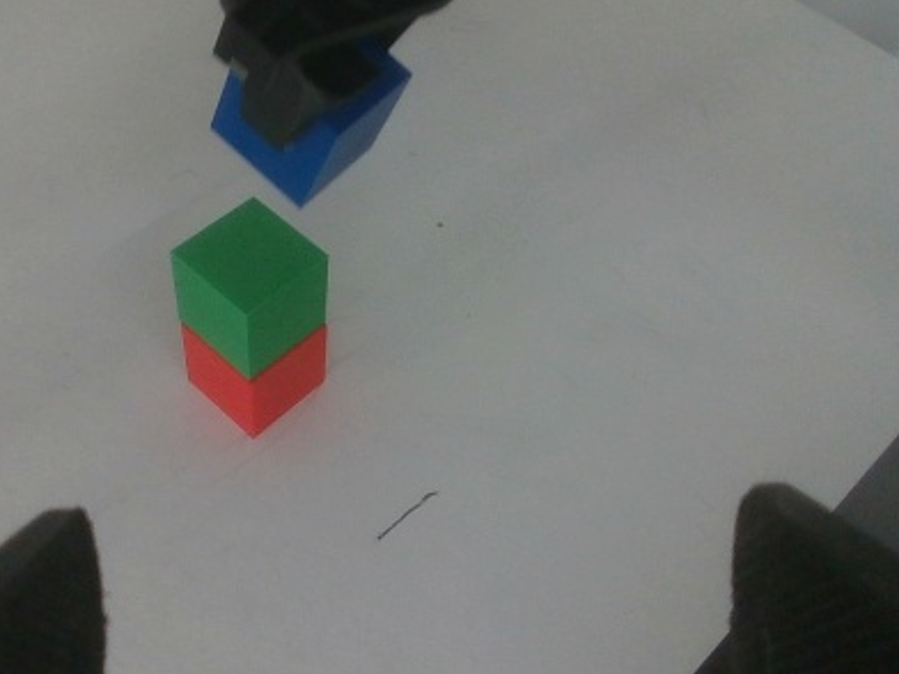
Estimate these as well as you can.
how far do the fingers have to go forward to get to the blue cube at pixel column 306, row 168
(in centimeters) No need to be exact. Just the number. 27
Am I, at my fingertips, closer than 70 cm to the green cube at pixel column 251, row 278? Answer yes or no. Yes.
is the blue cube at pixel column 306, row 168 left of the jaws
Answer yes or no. Yes.
